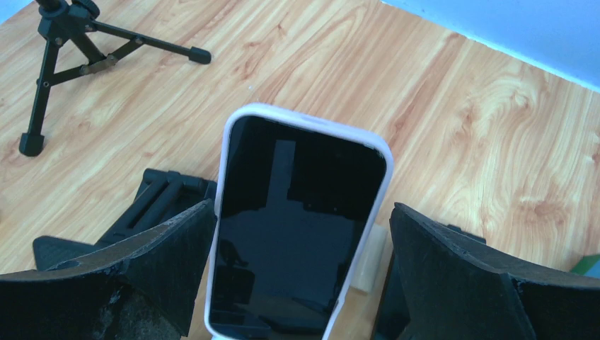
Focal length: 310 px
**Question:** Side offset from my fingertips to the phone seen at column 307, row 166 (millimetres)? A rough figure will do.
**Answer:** right 2 mm

